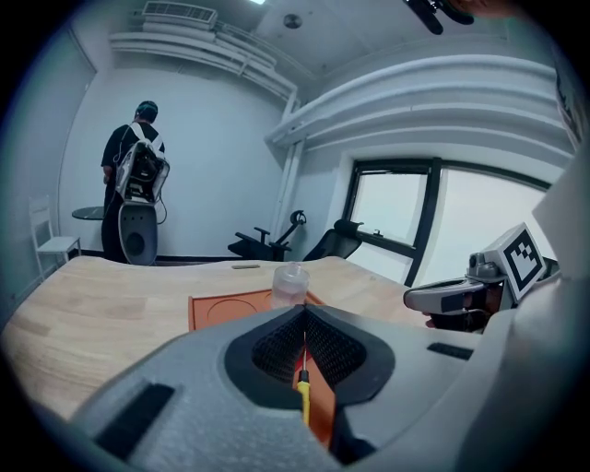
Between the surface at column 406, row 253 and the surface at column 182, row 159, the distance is nine feet.
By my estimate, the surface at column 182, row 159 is four feet from the camera.
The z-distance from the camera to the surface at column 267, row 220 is seven feet.
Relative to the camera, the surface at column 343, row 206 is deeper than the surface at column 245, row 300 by four feet.
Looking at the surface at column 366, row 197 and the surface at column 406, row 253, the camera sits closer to the surface at column 406, row 253.
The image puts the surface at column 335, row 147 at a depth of five feet.
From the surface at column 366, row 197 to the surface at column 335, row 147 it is two feet.
